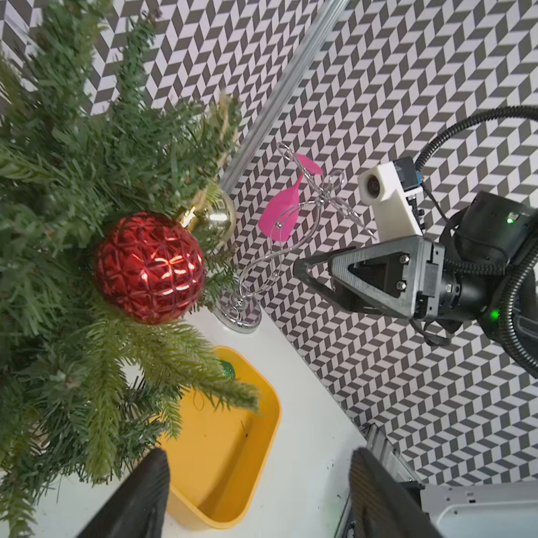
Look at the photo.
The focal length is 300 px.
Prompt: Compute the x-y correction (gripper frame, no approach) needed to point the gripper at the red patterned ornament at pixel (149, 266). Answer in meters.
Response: 0.04m to the left, 0.03m up.

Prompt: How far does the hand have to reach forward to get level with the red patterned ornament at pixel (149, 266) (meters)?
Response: Approximately 0.06m.

